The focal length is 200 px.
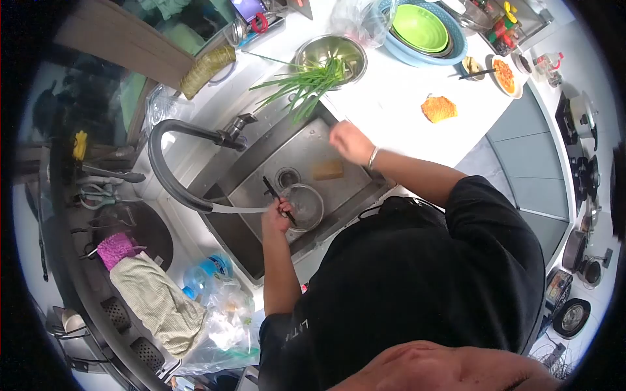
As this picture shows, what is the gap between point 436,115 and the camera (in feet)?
1.675

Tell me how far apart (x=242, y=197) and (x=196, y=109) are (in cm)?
46.4

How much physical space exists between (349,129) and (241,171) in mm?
543

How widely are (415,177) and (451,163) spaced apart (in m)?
0.269

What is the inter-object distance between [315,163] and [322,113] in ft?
0.670

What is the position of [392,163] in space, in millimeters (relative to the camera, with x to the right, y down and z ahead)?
(162, -66, 431)

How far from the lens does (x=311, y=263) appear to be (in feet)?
1.949

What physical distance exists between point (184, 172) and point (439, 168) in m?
0.782

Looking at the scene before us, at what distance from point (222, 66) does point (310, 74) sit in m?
0.244

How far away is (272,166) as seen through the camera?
0.808 m

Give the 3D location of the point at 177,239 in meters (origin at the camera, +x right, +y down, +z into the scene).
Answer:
(-0.533, 0.171, 0.592)

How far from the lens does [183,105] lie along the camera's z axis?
465mm

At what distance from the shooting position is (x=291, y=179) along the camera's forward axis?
0.863 metres

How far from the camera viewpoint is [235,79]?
18.10 inches

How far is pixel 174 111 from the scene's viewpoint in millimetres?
462

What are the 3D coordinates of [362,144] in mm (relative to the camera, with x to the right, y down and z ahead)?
(100, -117, 466)

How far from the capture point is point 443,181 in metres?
0.342

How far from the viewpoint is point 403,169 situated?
0.415m
